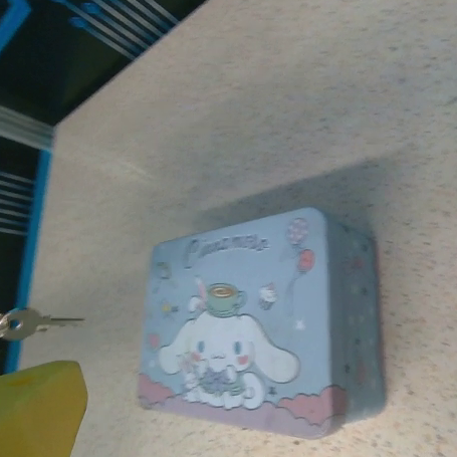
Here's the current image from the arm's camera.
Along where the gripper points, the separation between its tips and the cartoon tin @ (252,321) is 128 mm.
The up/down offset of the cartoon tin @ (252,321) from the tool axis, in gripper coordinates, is 85 mm down.
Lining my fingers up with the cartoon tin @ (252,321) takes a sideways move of 15 mm left.
